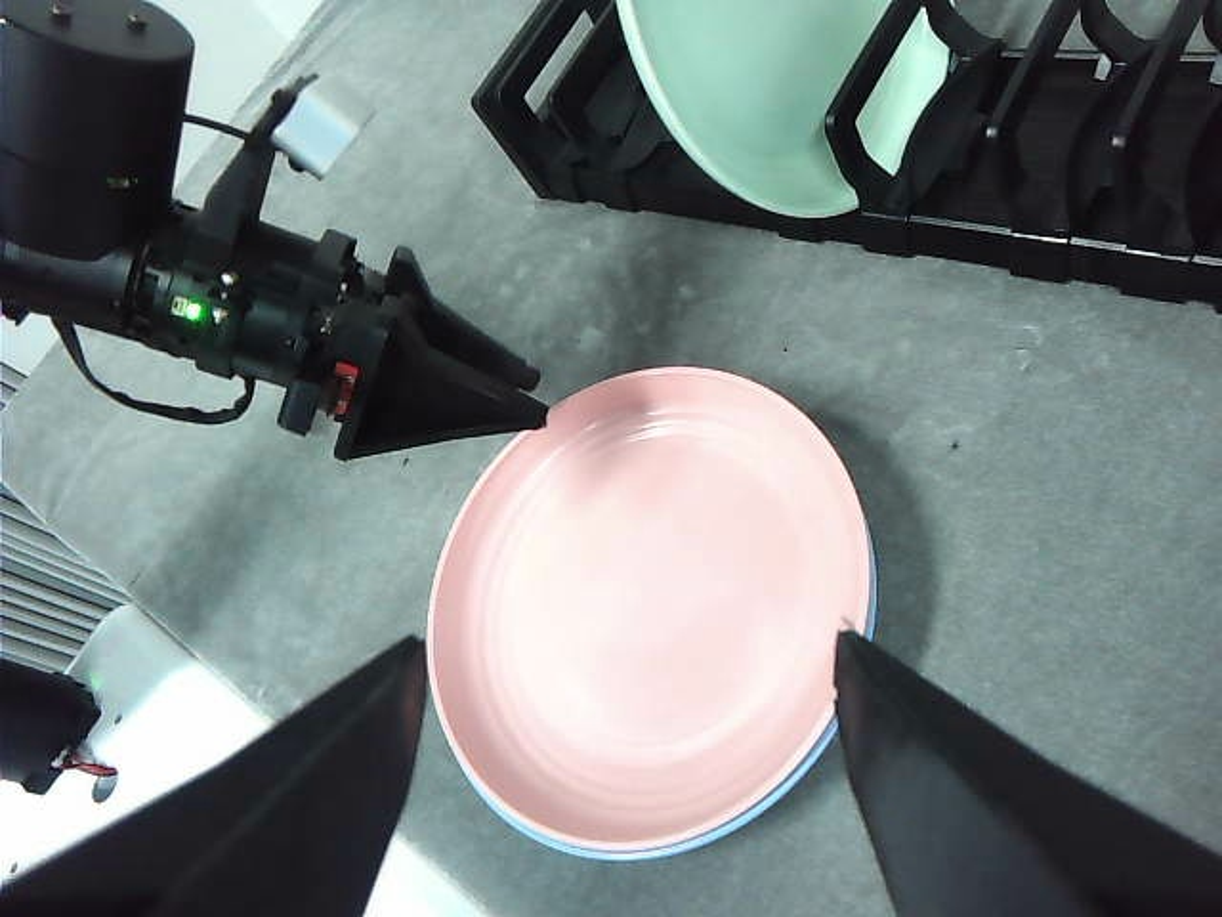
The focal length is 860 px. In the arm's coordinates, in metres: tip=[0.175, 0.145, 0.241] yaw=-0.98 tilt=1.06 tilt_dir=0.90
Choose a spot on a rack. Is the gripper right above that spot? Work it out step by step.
Rack: at (1070, 230)
Where the gripper would land: (950, 891)
Offset right in the image ≈ 0.101 m
Offset up in the image ≈ 0.230 m
Image right, in the arm's axes = (cos(yaw), sin(yaw)) = (cos(-0.98), sin(-0.98)) = (0.557, -0.830)
Image up, in the arm's axes = (-sin(yaw), cos(yaw)) = (0.830, 0.557)
Move = offset right × image right + offset up × image up = 0.101 × (0.557, -0.830) + 0.230 × (0.830, 0.557) = (0.247, 0.044) m
Target = tip + move = (0.175, 0.145) + (0.247, 0.044) = (0.422, 0.189) m
Length of the move = √(0.247² + 0.044²) = 0.251 m
Lined up (within 0.02 m)? 0.251 ≥ 0.02, so no
